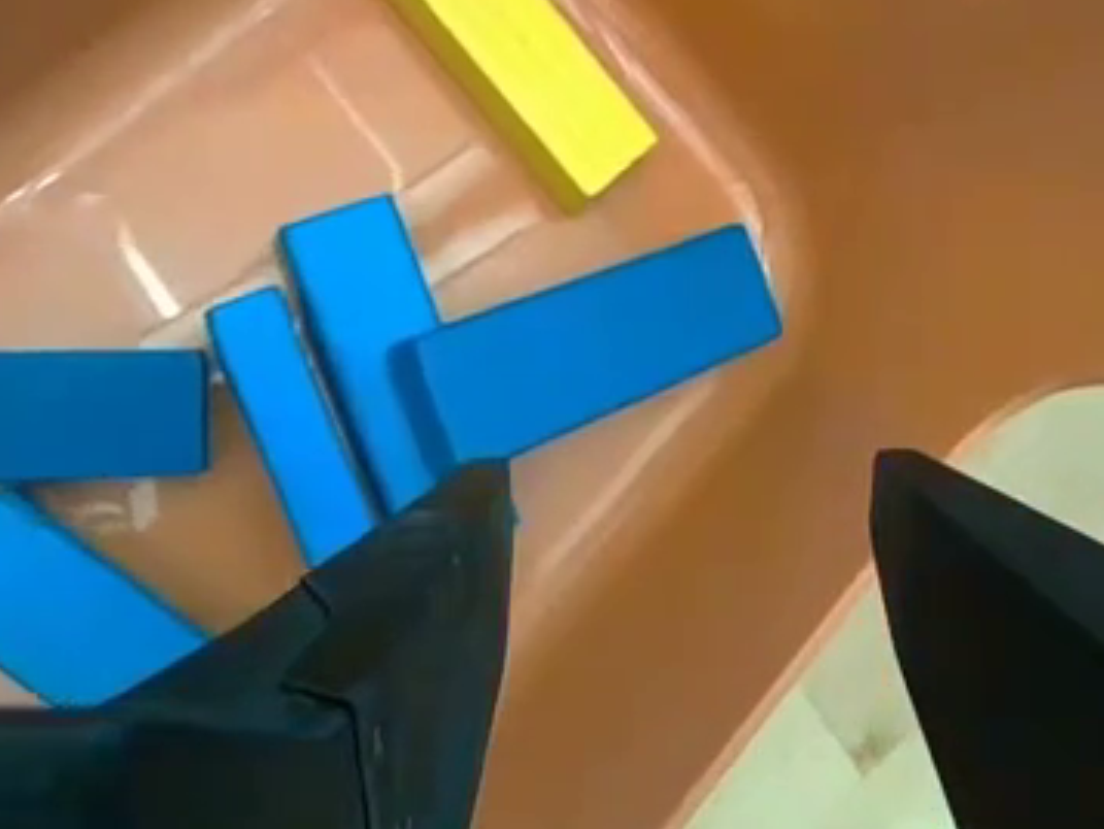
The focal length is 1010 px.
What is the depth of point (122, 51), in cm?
20.1
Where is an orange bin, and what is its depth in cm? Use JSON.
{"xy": [4, 51], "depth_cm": 17.8}
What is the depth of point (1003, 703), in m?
0.079
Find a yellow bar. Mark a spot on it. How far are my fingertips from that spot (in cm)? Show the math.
Where the fingertips would meet: pixel (686, 518), depth ~ 11.0 cm
Yellow bar: pixel (505, 41), depth ~ 22.2 cm
Ahead = object depth - fingertip depth = 22.2 - 11.0 = 11.2 cm
Right of the fingertips ~ -3.0 cm
Down from the fingertips ~ -8.6 cm
Total distance = sqrt(ahead**2 + right**2 + down**2) = sqrt(11.2**2 + (-3.0)**2 + (-8.6)**2) = 14.4 cm
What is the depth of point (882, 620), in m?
0.257
